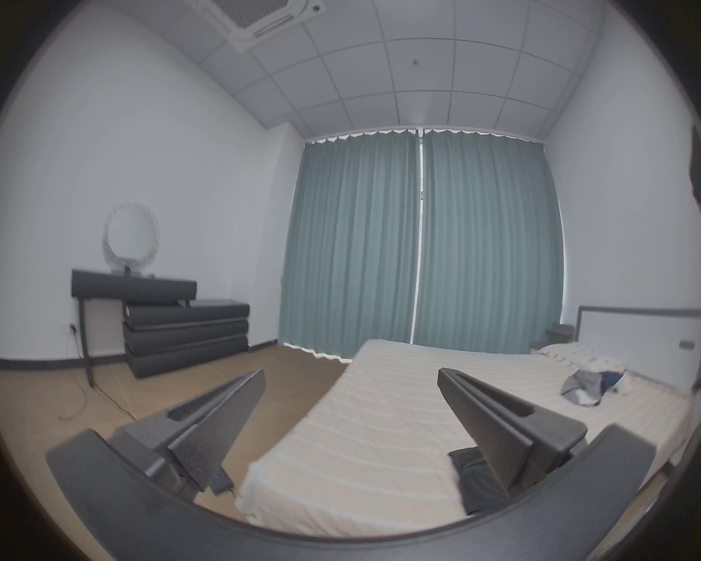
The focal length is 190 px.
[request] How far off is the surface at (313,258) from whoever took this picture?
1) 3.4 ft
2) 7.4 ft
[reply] 2
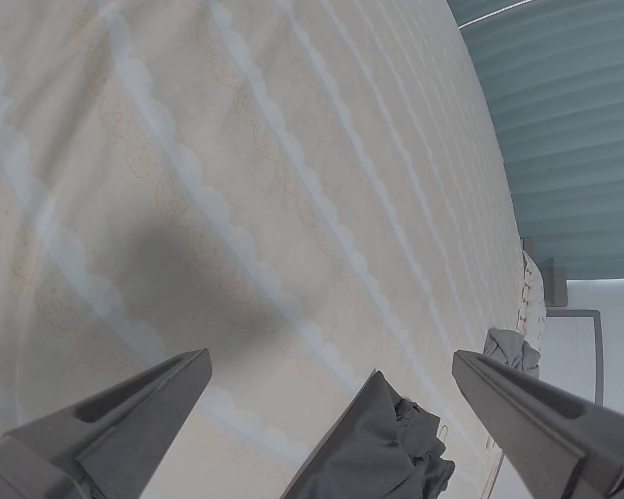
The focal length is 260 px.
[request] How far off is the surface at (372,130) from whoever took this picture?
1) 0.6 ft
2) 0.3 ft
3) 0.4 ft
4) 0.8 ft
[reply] 4
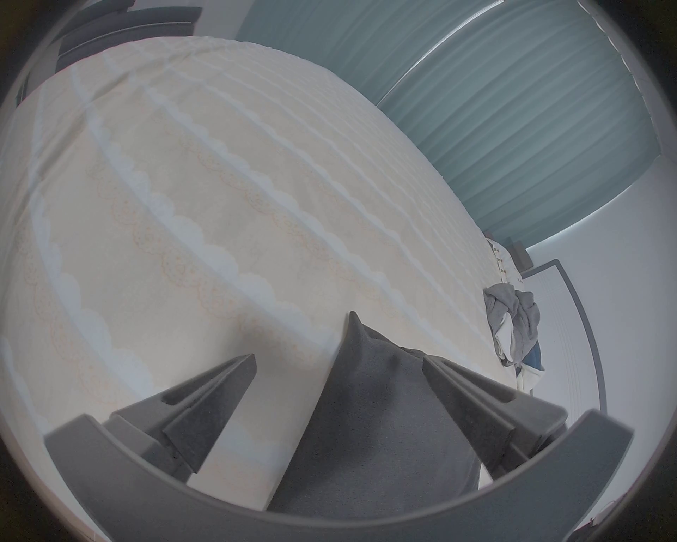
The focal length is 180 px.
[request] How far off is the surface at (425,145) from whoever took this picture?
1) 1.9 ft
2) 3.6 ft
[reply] 2
